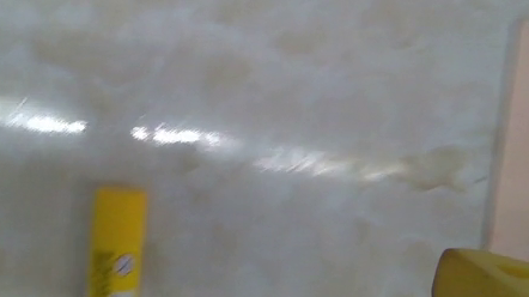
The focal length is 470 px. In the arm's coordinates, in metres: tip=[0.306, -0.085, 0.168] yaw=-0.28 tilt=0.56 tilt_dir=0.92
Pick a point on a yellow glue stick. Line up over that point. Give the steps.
Yellow glue stick: pixel (121, 206)
Where the gripper would land: (133, 180)
Gap right in the image ≈ -0.008 m
Gap up in the image ≈ -0.009 m
Image right, in the arm's axes = (cos(yaw), sin(yaw)) = (cos(-0.28), sin(-0.28)) = (0.961, -0.276)
Image up, in the arm's axes = (-sin(yaw), cos(yaw)) = (0.276, 0.961)
Move = gap right · image right + gap up · image up = -0.008 · (0.961, -0.276) + (-0.009) · (0.276, 0.961) = (-0.010, -0.006) m
Goal = tip + move = (0.306, -0.085) + (-0.010, -0.006) = (0.296, -0.091) m
Distance to move = √((-0.010)² + (-0.006)²) = 0.012 m
Already lined up (within 0.02 m)? 0.012 < 0.02, so yes
